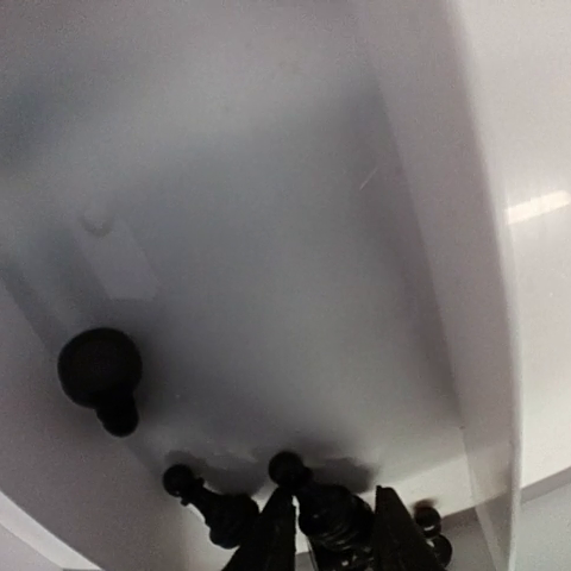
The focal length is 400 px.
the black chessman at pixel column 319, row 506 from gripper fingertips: 0.8 cm
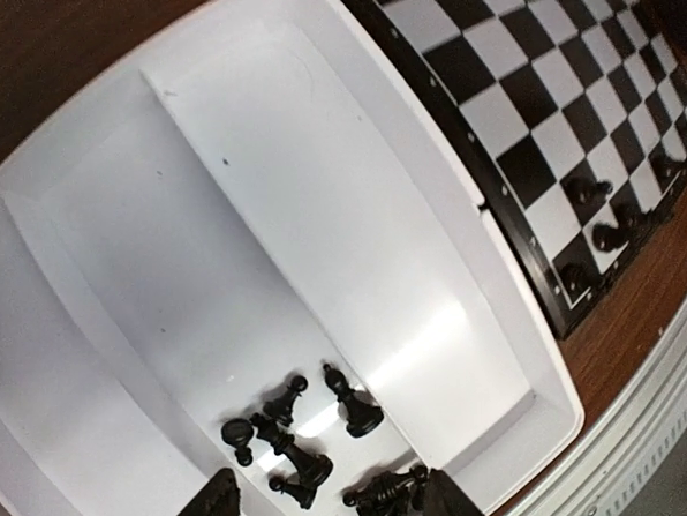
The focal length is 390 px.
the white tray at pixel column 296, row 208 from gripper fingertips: 12.2 cm
